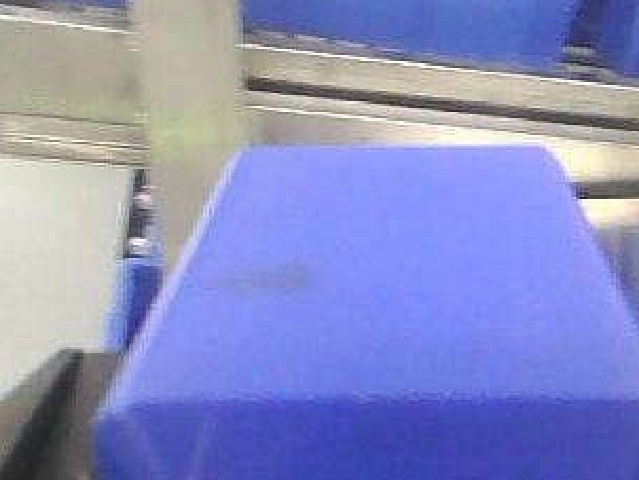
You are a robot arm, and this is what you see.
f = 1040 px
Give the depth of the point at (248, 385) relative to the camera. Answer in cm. 7.8 cm
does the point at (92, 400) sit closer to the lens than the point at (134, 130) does Yes
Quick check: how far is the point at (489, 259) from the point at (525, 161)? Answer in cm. 3.1 cm
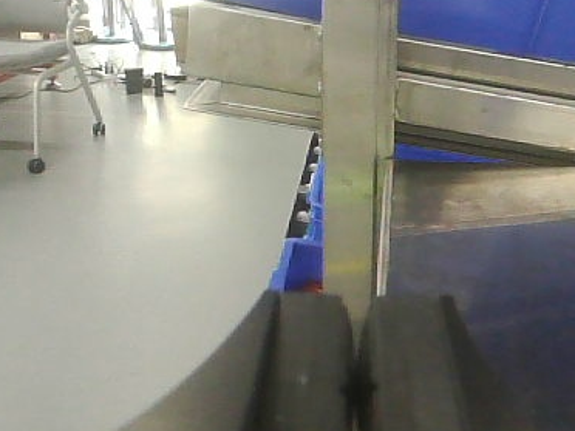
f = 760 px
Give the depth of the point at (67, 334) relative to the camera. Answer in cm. 171.1 cm
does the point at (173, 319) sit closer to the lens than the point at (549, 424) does No
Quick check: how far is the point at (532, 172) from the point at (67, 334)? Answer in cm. 129.9 cm
